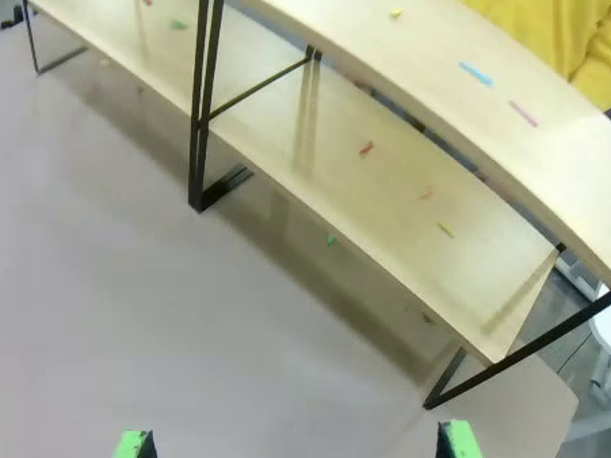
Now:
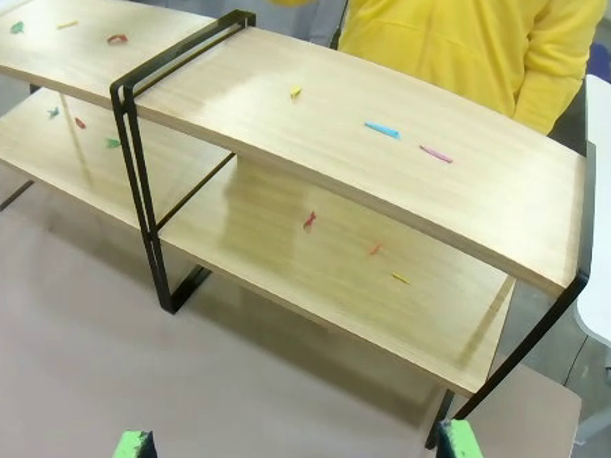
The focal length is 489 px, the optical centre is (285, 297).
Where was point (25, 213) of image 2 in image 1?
[65, 81]
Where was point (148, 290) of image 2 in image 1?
[178, 183]
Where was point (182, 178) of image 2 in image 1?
[243, 74]
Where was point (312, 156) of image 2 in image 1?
[404, 78]
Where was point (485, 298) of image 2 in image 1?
[522, 273]
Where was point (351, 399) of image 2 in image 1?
[361, 339]
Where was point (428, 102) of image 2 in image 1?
[521, 63]
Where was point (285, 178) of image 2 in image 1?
[348, 101]
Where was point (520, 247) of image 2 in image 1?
[588, 227]
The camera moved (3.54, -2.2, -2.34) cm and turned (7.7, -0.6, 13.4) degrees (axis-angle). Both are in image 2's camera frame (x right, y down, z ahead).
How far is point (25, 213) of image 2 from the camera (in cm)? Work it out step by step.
Same point in image 1: (65, 81)
Lens distortion: too large to triangulate
Depth ≈ 77.3 cm
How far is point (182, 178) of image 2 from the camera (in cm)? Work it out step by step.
Same point in image 1: (243, 74)
Lens distortion: too large to triangulate
Depth ≈ 61.0 cm
